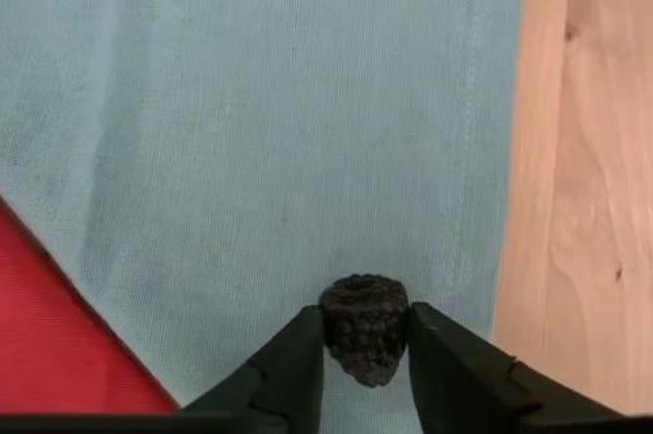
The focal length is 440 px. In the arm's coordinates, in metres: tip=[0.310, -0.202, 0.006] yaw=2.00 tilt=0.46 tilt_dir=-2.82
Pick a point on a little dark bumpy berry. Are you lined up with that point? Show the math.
Little dark bumpy berry: at (364, 327)
Going straight down, the gripper lands at: (355, 326)
Error right in the image ≈ -0.001 m
Error up in the image ≈ 0.000 m
Image right, in the arm's axes = (cos(yaw), sin(yaw)) = (cos(2.00), sin(2.00)) = (-0.416, 0.909)
Image up, in the arm's axes = (-sin(yaw), cos(yaw)) = (-0.909, -0.416)
Move = error right · image right + error up · image up = -0.001 · (-0.416, 0.909) + 0.000 · (-0.909, -0.416) = (0.000, -0.001) m
Target = tip + move = (0.310, -0.202) + (0.000, -0.001) = (0.310, -0.203) m
Length of the move = √(0.000² + (-0.001)²) = 0.001 m
Lined up (within 0.02 m)? 0.001 < 0.02, so yes
